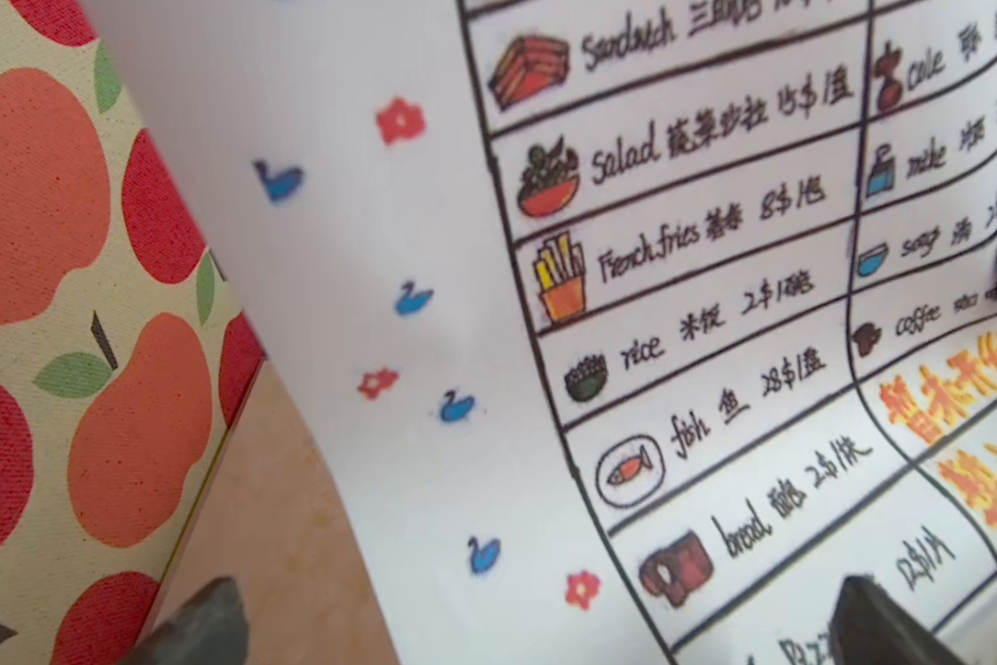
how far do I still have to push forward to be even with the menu approx. 2.1 centimeters
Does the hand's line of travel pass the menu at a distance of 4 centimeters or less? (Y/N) N
